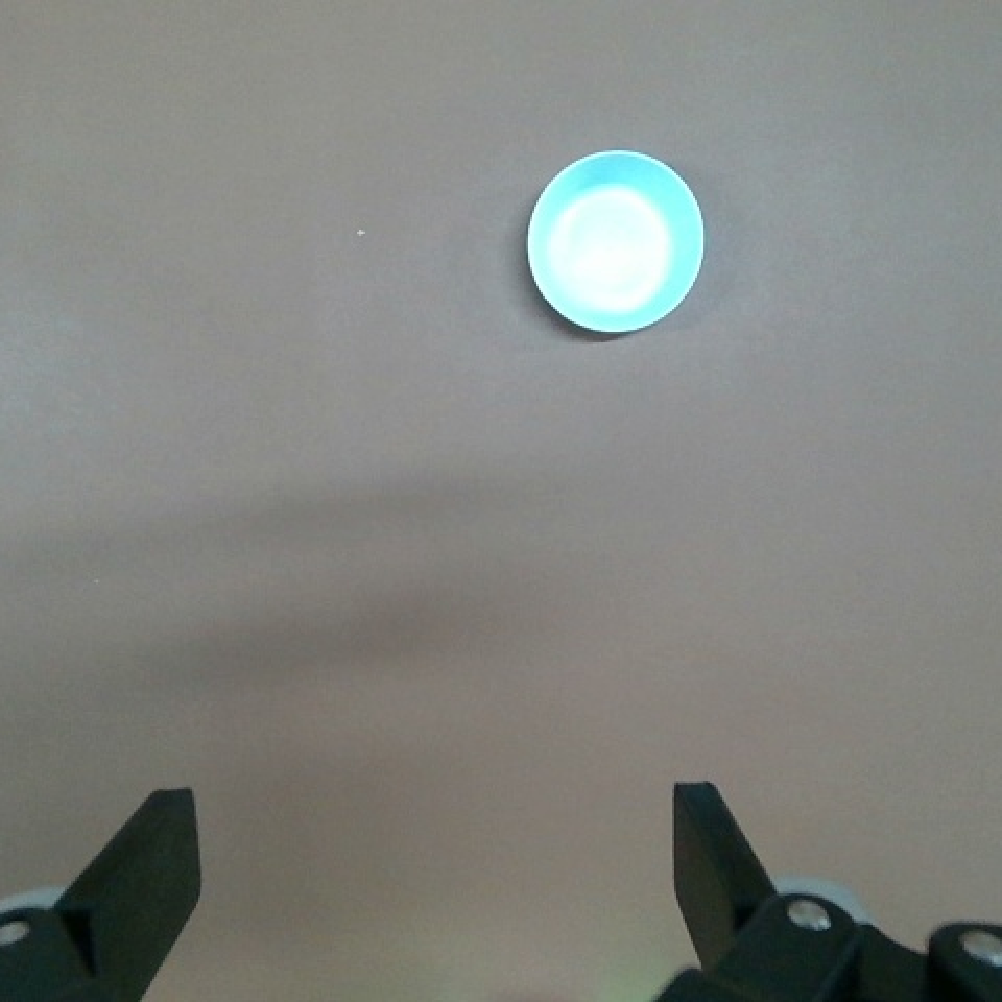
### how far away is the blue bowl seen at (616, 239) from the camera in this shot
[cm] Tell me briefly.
The range from the camera to the blue bowl seen at (616, 239) is 58.5 cm.

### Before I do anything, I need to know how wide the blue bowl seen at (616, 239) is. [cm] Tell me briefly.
To fit around the blue bowl seen at (616, 239), the fingers should spread 12.4 cm.

